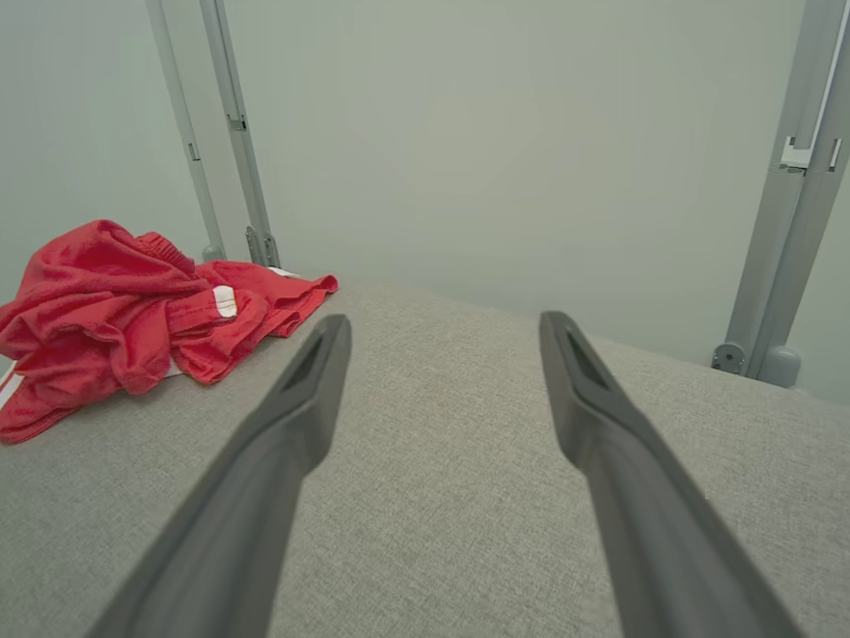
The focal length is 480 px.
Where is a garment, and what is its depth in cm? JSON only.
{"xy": [127, 319], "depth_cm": 37.5}
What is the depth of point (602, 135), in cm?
61.7
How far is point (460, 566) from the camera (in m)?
0.23
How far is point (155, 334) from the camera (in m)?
0.38
